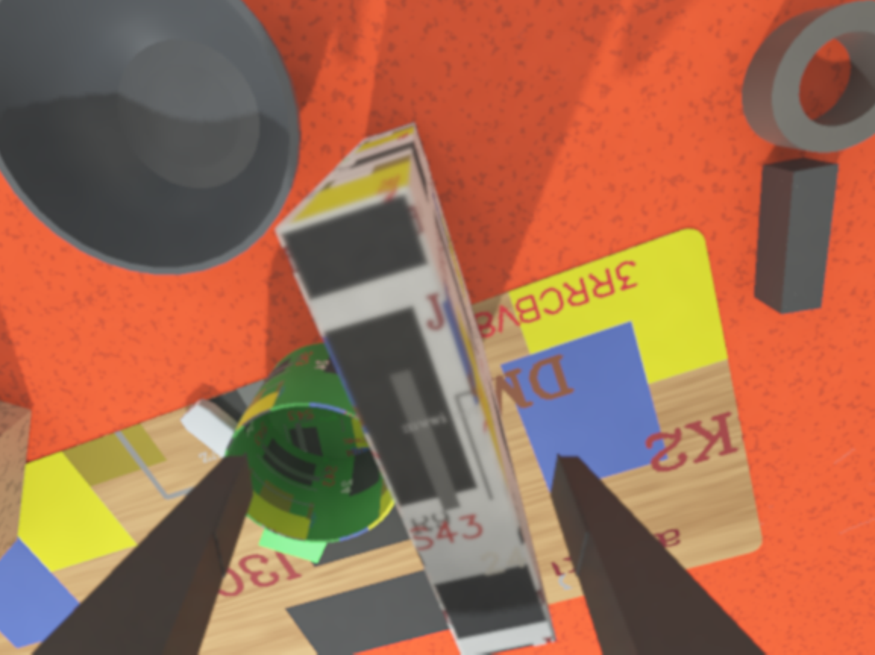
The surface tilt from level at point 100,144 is 46 deg.
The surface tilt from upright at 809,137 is 90 deg.
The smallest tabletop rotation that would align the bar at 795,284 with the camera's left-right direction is 80 deg.
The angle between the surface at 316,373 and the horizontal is 88 deg.
